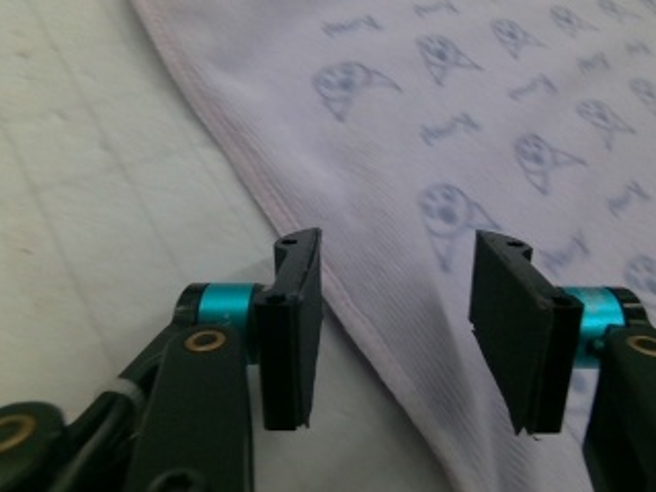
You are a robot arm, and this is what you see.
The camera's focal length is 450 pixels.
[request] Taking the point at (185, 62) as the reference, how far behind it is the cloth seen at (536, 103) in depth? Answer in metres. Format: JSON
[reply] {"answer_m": 0.046}
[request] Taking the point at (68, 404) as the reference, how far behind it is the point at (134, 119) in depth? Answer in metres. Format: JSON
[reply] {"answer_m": 0.039}
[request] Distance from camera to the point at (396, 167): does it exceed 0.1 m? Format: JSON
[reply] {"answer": true}
